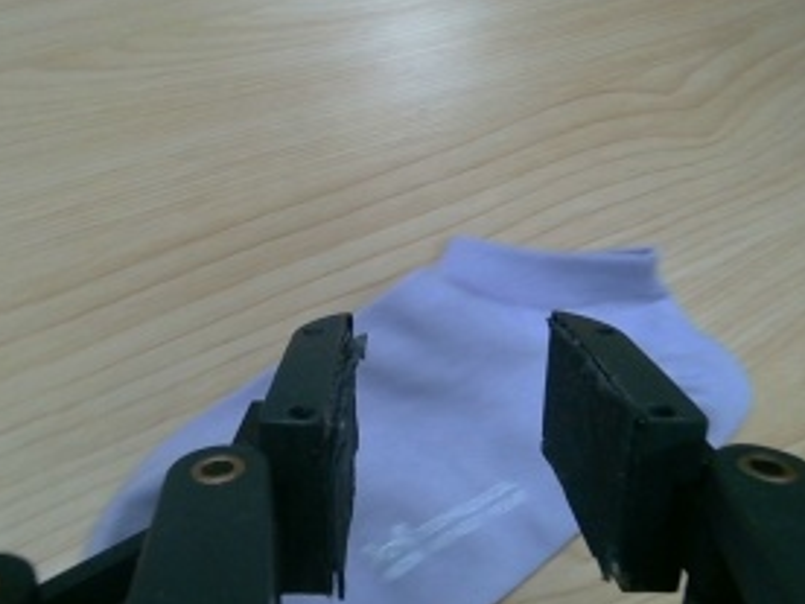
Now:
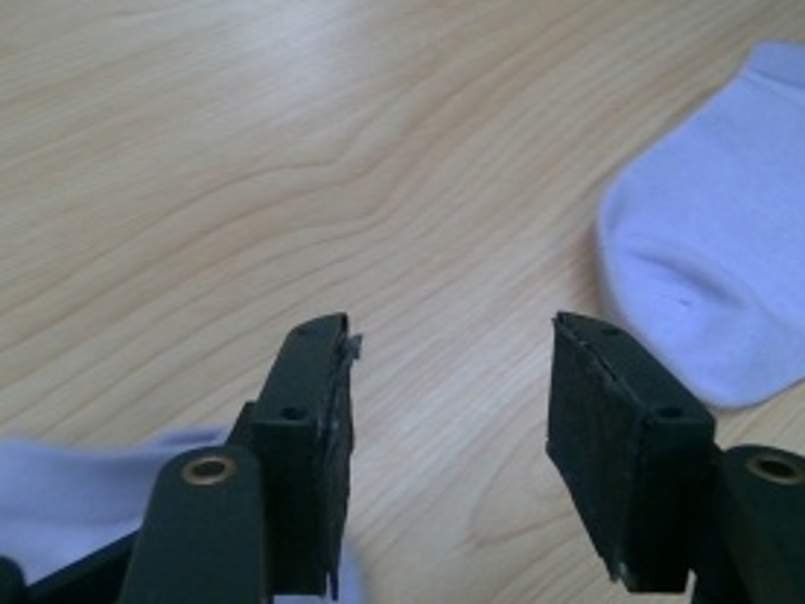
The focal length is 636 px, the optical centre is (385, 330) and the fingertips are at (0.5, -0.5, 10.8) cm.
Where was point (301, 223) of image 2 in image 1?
[651, 133]
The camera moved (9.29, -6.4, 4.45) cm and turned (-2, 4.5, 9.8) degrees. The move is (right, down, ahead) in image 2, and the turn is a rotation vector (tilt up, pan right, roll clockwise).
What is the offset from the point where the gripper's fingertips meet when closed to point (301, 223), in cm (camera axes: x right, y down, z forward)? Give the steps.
Same point in image 1: (651, 133)
Lens distortion: small
Without the rotation = (651, 133) rotated by (2, -4.5, -9.8) degrees = (559, 76)
Parallax in x = 559 − 301 = 258 px
Pixels from centre = 559 − 385 = 174 px
Depth = (focal length × move right − pixels from centre × move ahead) / parallax = (636 × 9.29 − 174 × 4.45) / 258 = (5908.44 − 774.3) / 258 = 5134.14 / 258 = 19.9 cm
Right of the camera = (x − centre x) × depth / focal length = (301 − 385) × 19.9 / 636 = -2.6 cm
Down from the camera = (y − centre y) × depth / focal length = (223 − 330) × 19.9 / 636 = -3.3 cm
Offset = (right, down, depth) − fingertips = (-2.6, -3.3, 19.9) − (0.5, -0.5, 10.8) = (-3.1, -2.8, 9.1) cm
Between the fingers? no
